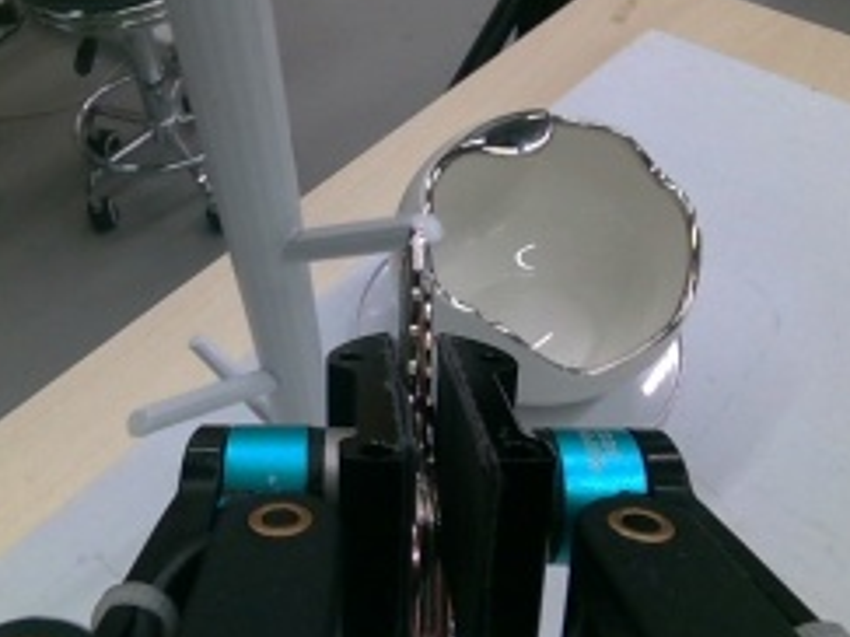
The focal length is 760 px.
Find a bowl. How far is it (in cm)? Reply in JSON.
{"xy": [568, 246], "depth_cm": 37.6}
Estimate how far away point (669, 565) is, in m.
0.07
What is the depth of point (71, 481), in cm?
37.9
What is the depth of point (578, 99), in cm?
52.4
